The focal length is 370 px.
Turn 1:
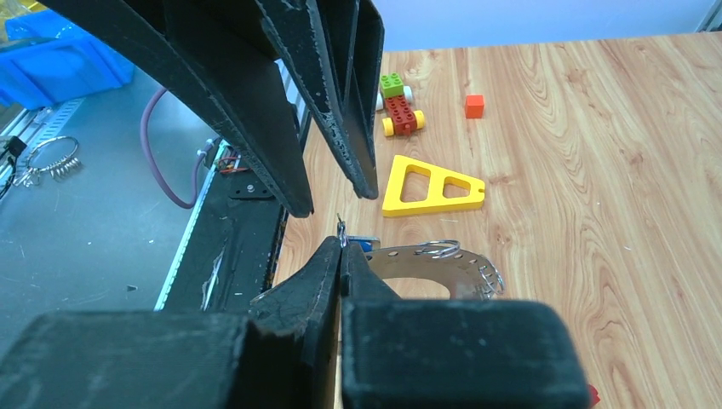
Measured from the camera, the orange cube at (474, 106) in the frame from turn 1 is 0.552 meters away.
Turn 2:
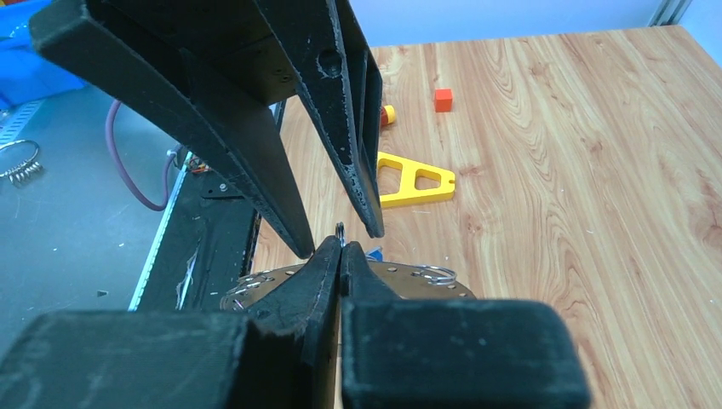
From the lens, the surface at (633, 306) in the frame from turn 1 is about 0.376 meters away.
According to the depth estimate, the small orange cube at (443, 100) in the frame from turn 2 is 0.565 meters from the camera.
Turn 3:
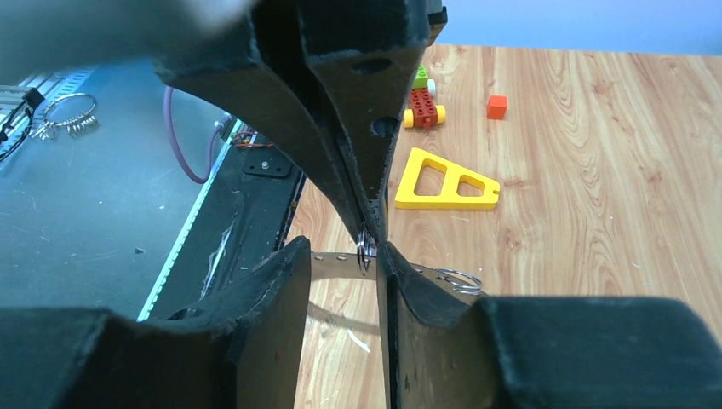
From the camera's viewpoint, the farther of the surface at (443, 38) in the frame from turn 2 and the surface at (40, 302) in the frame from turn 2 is the surface at (443, 38) in the frame from turn 2.
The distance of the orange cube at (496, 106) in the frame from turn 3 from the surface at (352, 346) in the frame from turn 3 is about 0.399 meters.
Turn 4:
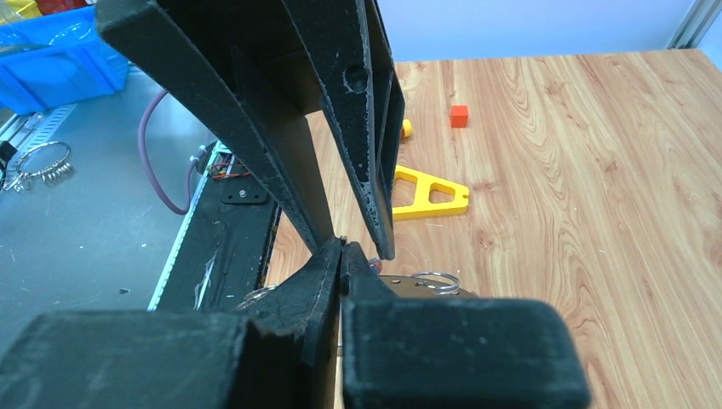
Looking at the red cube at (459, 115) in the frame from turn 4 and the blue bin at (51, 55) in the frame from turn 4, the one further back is the blue bin.
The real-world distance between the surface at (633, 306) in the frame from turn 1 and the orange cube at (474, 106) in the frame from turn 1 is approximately 0.328 meters.
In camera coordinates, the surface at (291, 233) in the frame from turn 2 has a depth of 0.158 meters.
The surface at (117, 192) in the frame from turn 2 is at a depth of 0.540 meters.
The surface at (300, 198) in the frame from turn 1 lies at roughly 0.154 meters from the camera.
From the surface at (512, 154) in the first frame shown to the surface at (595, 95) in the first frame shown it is 0.188 meters.
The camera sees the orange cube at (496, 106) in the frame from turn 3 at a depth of 0.545 meters.
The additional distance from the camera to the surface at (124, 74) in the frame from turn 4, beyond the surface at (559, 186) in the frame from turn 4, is 0.266 meters.
